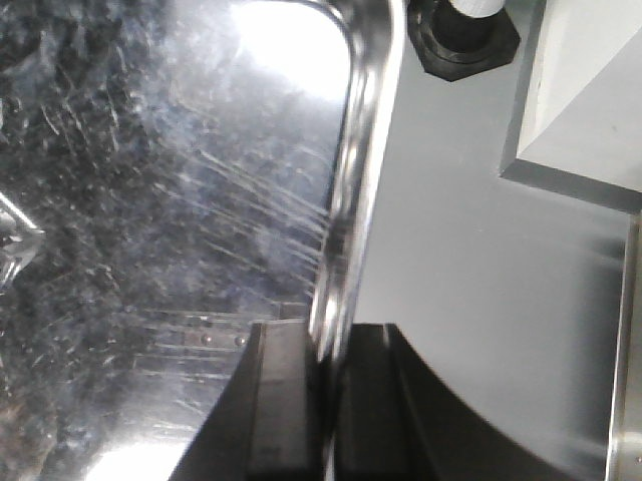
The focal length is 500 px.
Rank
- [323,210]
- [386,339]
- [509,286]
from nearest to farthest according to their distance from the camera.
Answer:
[386,339] < [323,210] < [509,286]

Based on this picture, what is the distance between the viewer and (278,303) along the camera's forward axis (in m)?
0.18

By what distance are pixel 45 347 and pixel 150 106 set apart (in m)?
0.10

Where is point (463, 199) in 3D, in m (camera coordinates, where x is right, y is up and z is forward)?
(0.291, 0.049, 1.010)

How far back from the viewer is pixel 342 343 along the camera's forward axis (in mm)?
104

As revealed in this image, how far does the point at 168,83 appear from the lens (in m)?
0.18

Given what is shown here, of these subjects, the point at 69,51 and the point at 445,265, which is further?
the point at 445,265

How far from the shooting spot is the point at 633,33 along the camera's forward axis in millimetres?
705

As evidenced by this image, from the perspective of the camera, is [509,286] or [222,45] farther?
[509,286]

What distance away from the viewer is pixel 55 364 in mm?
181

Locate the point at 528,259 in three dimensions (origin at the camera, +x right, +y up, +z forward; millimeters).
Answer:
(416, -70, 1001)

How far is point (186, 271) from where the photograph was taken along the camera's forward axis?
185 millimetres

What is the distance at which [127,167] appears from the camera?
184 millimetres

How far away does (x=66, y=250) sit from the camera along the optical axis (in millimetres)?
182

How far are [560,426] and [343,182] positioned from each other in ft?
3.44

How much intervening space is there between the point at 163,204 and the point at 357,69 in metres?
0.09

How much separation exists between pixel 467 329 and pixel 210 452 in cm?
98.2

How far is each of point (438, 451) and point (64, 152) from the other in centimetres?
17.1

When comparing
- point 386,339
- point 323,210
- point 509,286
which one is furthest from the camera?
point 509,286

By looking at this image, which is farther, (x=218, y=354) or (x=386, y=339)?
(x=218, y=354)

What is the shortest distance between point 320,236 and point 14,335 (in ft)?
0.38

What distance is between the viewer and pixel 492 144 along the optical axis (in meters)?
1.02

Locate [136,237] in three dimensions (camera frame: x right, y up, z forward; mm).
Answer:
(-68, -5, 184)
